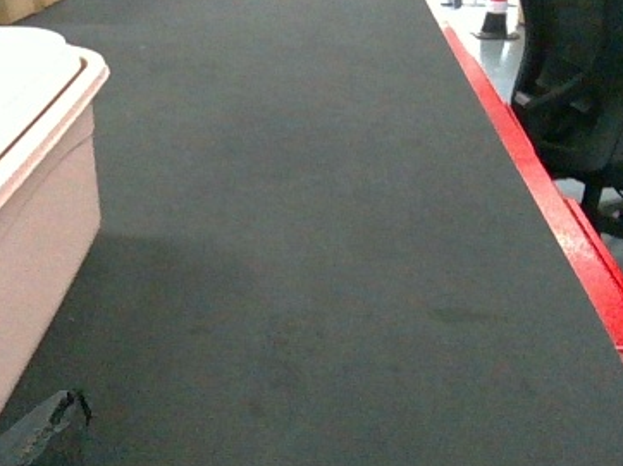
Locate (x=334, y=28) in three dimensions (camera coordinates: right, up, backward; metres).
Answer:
(0.040, 0.357, -1.216)

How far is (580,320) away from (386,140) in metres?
0.352

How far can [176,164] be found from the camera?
0.709 meters

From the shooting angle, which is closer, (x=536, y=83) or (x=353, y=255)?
(x=353, y=255)

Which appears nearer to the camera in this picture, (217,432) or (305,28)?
(217,432)

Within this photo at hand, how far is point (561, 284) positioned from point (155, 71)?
680mm

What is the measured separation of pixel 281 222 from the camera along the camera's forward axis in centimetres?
60.2

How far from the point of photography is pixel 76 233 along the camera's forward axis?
493 millimetres

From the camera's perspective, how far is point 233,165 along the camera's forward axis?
2.335ft

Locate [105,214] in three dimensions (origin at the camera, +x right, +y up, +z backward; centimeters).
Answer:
(-18.3, 1.6, -61.1)

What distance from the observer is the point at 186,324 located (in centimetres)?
47.0

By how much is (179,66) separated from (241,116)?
0.228 m

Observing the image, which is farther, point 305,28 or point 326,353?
point 305,28

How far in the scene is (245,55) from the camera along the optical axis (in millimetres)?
1059

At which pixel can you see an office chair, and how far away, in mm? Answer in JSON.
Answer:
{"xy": [598, 52], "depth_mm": 1550}

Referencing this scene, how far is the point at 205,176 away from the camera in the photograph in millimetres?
684

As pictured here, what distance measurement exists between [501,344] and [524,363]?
0.021 metres

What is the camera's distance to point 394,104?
0.881 meters
